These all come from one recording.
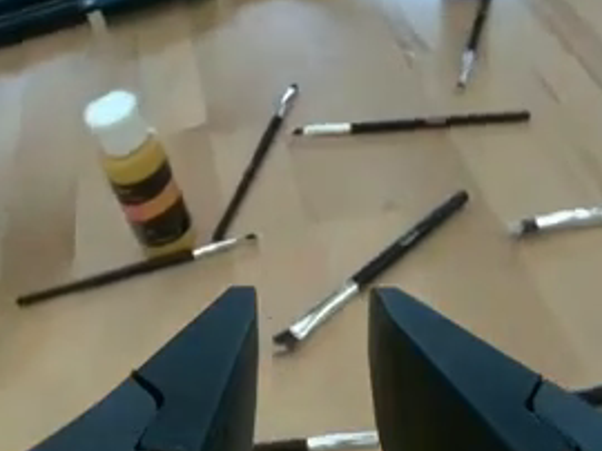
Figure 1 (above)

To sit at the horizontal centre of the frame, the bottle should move right.
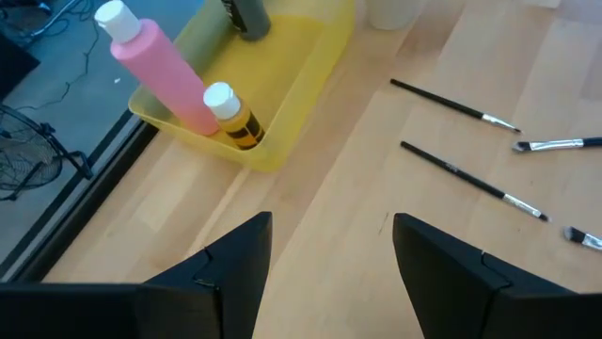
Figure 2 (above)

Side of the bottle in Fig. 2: left.
